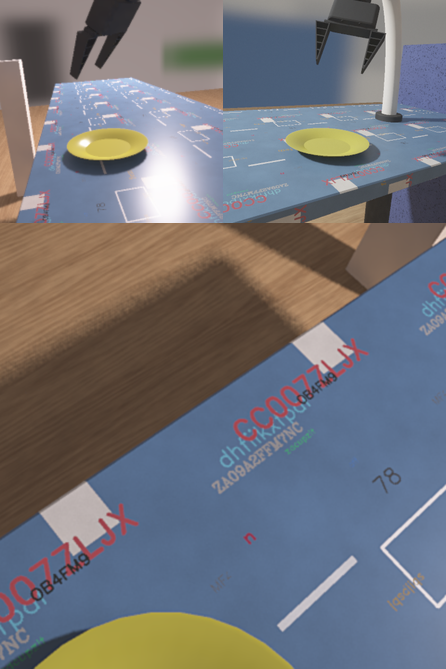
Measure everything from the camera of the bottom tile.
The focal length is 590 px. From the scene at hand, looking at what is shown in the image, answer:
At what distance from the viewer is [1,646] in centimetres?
28.0

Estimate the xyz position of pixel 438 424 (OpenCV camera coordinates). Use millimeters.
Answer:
(140, -13, 395)

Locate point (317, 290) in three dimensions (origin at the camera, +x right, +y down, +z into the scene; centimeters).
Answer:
(24.5, -40.7, 158.0)

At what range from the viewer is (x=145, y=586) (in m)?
0.31

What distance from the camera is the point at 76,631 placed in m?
0.29

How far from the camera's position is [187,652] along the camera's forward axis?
0.936 ft

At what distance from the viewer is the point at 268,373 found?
387 mm

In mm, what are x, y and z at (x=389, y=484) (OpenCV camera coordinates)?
(101, 23, 367)

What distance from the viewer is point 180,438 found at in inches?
13.86

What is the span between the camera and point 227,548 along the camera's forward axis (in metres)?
0.33

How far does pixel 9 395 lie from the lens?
126.0 centimetres

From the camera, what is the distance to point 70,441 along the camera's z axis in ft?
4.07
